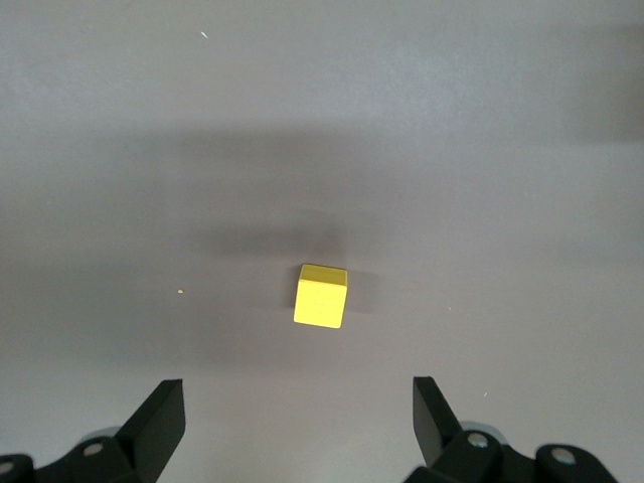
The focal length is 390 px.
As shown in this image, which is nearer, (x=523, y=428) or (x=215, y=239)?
(x=215, y=239)

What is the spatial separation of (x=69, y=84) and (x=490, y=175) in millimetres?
439

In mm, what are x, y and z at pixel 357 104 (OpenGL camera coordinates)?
(33, 137, -384)

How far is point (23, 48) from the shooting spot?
0.38 metres

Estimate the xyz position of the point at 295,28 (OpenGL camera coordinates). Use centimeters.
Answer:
(-2.8, 20.3, -36.6)

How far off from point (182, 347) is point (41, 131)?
0.29m

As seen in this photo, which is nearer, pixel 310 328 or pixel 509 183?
pixel 509 183

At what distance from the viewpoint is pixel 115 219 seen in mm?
436

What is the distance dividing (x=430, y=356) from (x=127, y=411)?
40.7 centimetres

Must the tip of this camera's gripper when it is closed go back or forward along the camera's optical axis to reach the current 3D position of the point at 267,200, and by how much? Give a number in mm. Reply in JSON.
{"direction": "forward", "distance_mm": 256}

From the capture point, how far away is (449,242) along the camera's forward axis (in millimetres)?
424

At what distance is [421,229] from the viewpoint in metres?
0.42

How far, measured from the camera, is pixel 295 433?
0.52 metres

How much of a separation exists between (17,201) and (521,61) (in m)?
0.55

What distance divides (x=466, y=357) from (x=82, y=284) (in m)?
0.47

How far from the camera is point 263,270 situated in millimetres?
446

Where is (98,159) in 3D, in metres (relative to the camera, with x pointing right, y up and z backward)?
(-0.243, 0.090, -0.415)

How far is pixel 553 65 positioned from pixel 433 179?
151mm

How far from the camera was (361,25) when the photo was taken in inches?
14.26

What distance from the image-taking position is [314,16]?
36.2 centimetres

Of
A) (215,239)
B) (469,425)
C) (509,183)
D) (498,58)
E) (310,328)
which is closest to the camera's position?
(498,58)

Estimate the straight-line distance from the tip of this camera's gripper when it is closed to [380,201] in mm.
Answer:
280

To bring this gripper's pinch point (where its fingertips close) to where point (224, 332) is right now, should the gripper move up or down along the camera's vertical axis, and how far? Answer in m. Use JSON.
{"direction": "down", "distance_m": 0.049}

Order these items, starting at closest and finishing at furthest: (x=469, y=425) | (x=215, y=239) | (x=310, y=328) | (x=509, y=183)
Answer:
(x=509, y=183), (x=215, y=239), (x=310, y=328), (x=469, y=425)

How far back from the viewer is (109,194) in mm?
427

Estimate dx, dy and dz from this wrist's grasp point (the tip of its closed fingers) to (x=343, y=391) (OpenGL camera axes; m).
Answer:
(0.035, -0.129, -0.328)
